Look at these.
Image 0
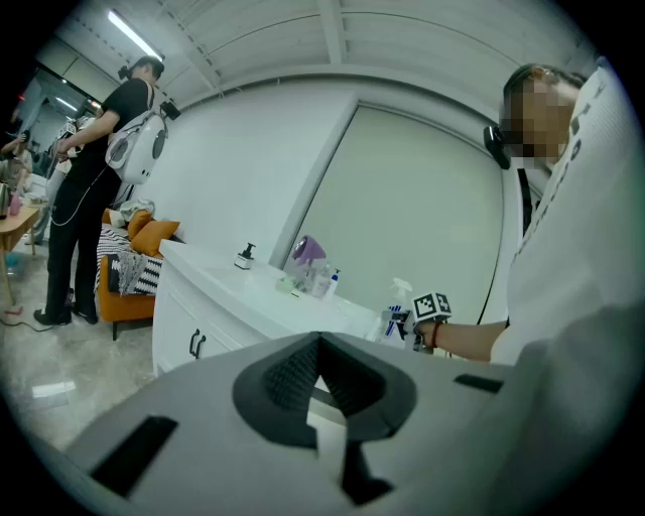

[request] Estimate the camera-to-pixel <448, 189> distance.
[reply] 914 millimetres
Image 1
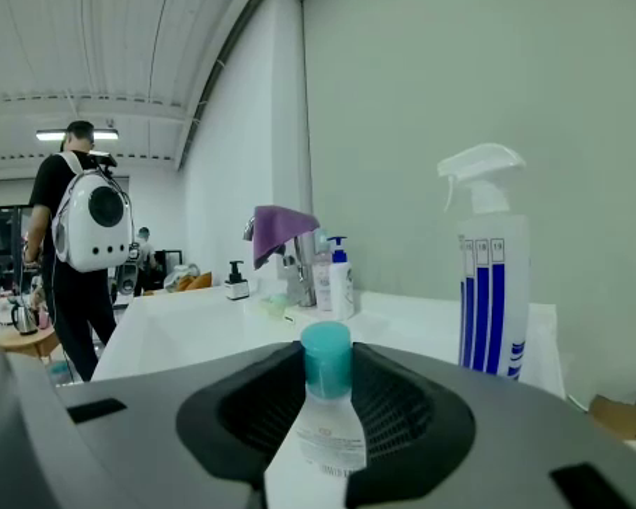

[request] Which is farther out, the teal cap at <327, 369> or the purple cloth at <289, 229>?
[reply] the purple cloth
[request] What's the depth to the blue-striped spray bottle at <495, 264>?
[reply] 128 millimetres
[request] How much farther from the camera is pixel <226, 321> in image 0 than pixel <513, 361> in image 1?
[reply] 259 millimetres
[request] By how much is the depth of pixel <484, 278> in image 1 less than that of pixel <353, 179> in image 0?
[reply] 913 millimetres
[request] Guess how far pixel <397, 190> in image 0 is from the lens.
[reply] 984 millimetres
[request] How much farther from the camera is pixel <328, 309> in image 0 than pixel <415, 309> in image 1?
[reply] 321 millimetres
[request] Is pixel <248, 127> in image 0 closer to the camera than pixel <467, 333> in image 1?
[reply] no
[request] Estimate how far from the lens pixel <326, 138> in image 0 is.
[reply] 929 millimetres
